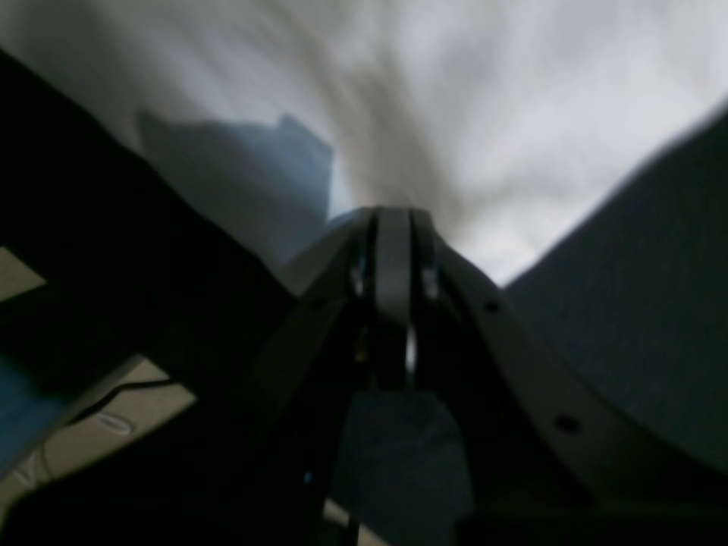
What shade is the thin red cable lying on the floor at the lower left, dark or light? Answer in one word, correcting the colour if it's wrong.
Black
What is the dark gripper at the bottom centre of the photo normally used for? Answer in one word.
Grasping
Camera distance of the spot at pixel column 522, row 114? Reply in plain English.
117 mm, roughly.
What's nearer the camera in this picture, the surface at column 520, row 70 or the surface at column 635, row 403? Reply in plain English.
It's the surface at column 520, row 70.
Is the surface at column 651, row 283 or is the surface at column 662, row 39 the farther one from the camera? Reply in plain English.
The surface at column 651, row 283 sits farther back.
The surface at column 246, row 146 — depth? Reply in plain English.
Looks like 119 mm.
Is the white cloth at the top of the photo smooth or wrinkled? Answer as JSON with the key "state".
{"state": "wrinkled"}
